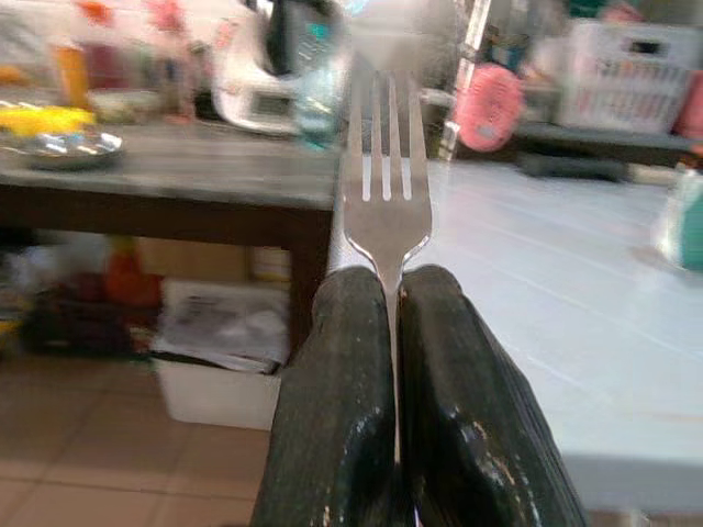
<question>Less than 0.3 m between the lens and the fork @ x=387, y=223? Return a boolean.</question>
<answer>True</answer>
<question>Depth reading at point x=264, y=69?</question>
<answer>0.98 m</answer>
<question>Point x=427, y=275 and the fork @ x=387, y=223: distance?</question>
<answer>0.03 m</answer>
